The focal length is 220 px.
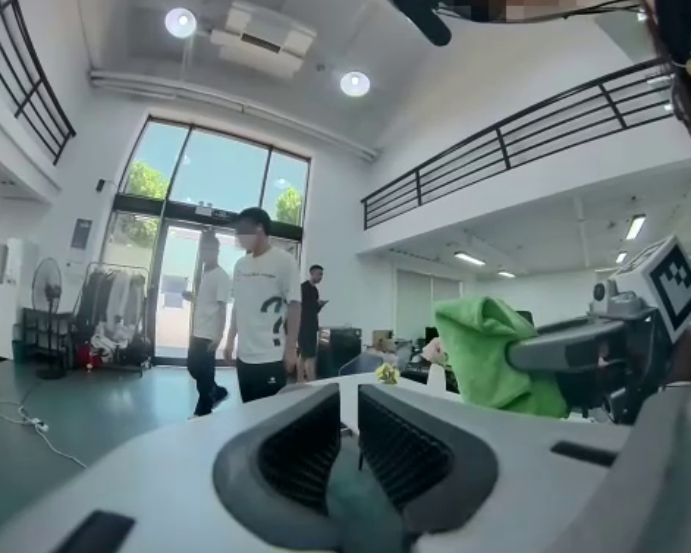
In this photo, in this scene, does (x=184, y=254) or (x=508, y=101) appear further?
(x=184, y=254)

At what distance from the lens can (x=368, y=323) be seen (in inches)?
145.04

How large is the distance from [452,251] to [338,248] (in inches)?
73.70

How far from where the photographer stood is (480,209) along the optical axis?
7.205 feet

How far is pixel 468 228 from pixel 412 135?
1797mm

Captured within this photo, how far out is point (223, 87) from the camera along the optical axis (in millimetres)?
2458

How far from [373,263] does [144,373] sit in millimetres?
3790

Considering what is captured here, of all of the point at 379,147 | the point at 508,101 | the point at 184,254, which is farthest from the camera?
the point at 379,147

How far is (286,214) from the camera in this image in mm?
3548

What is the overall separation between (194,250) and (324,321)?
2203 mm

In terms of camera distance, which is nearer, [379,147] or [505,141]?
[505,141]

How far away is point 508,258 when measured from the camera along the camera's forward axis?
11.102 feet

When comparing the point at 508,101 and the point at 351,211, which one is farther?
the point at 351,211

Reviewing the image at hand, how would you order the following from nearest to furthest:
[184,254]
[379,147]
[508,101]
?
1. [508,101]
2. [184,254]
3. [379,147]

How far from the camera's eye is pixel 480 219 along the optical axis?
7.421 feet

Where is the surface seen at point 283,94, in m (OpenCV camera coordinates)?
(-0.969, -2.917, 2.894)

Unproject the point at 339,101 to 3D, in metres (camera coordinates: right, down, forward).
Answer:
(-0.086, -2.871, 3.097)

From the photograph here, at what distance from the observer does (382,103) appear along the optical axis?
3098mm

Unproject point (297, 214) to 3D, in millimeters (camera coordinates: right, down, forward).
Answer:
(-822, -1054, 3649)

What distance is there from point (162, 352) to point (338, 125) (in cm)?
454.4

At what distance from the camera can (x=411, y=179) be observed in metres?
3.107

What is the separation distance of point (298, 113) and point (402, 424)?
418.1 cm

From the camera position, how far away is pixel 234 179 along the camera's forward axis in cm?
307.8
